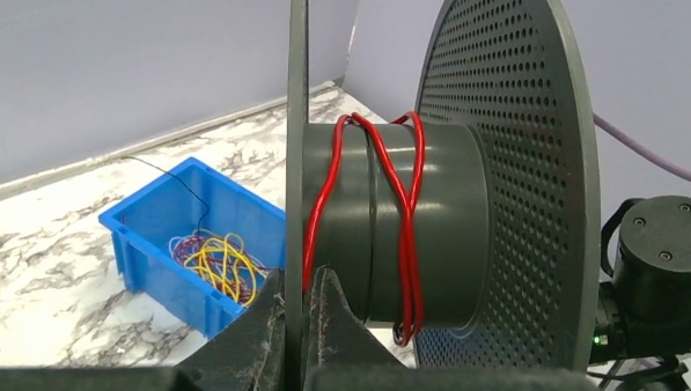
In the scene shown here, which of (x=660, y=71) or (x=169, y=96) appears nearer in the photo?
(x=660, y=71)

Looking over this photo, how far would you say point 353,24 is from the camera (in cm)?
105.5

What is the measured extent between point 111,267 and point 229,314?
230 mm

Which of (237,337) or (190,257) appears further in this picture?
(190,257)

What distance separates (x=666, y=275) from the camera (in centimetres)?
28.5

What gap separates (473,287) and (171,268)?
0.429 meters

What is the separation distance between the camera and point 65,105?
703 mm

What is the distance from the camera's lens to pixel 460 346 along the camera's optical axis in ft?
0.577

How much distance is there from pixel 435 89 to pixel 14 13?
599mm

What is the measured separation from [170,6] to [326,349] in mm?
758

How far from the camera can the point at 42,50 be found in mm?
637

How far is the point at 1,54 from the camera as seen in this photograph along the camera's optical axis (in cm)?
60.5

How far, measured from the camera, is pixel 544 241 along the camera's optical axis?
129mm

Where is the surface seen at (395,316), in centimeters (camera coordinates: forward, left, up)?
(16.7, -1.7, -4.1)

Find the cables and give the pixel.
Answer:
(222,262)

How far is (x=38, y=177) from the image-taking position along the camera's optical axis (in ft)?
2.360

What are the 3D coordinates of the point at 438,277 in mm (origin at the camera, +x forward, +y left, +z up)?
(164, -30, -27)

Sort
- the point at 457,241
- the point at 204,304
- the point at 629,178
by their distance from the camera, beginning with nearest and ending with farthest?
1. the point at 457,241
2. the point at 204,304
3. the point at 629,178

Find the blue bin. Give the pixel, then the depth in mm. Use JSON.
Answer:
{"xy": [147, 222], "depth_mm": 615}
